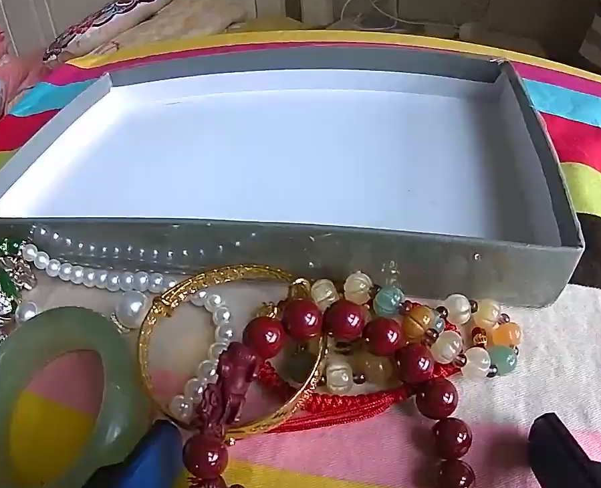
viewer distance to the spot at (297, 134)	22 cm
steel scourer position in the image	steel scourer not visible
shallow grey box pixel	(547, 148)
